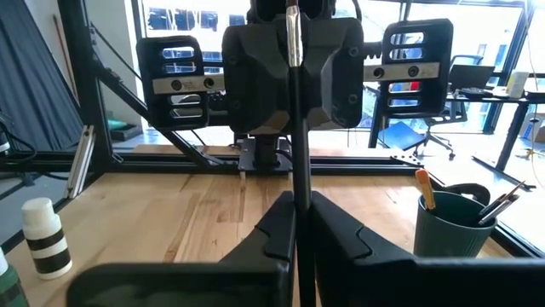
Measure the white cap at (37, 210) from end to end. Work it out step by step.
True size ≈ 3.1 cm
Opposite edges: (37, 198), (39, 225)
Size in pixels = √((39 − 37)² + (225 − 198)²) = 27 px
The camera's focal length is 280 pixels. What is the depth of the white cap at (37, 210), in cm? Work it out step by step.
Distance = focal length × true size ÷ size in pixels = 280 × 3.1 ÷ 27 = 32.1 cm
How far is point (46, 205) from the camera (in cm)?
31.4
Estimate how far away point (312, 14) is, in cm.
17.7
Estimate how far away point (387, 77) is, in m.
0.16
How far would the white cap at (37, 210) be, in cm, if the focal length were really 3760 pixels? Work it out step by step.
Distance = focal length × true size ÷ size in pixels = 3760 × 3.1 ÷ 27 = 431.7 cm
